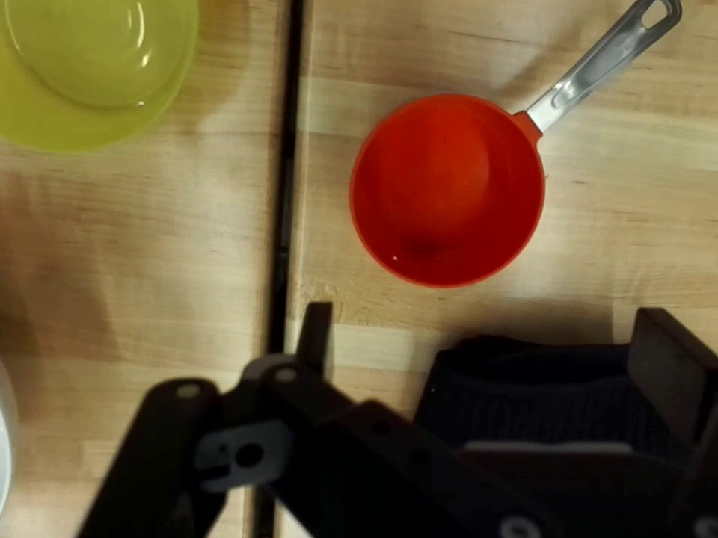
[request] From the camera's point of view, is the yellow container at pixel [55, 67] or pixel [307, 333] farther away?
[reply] the yellow container at pixel [55, 67]
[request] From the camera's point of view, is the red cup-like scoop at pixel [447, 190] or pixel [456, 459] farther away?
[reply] the red cup-like scoop at pixel [447, 190]
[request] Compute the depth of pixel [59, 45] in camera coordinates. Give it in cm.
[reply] 27.5 cm
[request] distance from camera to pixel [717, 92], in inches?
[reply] 10.8 in
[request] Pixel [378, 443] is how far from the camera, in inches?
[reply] 3.4 in
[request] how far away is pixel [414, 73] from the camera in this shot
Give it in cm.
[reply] 27.6 cm
